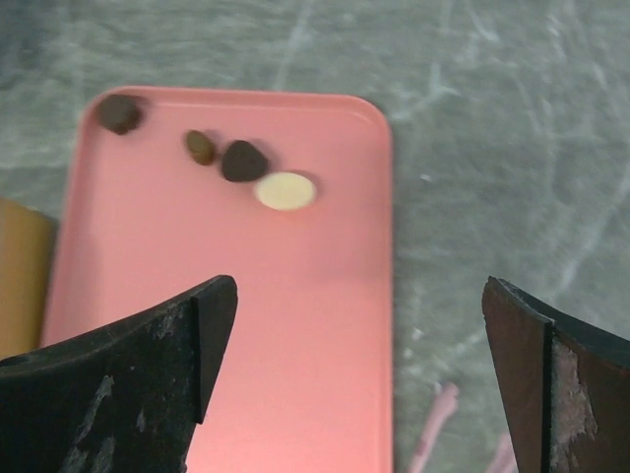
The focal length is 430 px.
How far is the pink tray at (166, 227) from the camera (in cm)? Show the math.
Real span ≈ 22.8 cm
Opposite edges: (53, 279), (391, 279)
Span in the image = 391 - 53 = 338 px
Distance = focal length * real span / span in the image = 430 * 22.8 / 338 = 29.0 cm
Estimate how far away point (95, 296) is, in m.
0.28
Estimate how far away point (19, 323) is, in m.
0.26
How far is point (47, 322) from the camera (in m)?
0.28
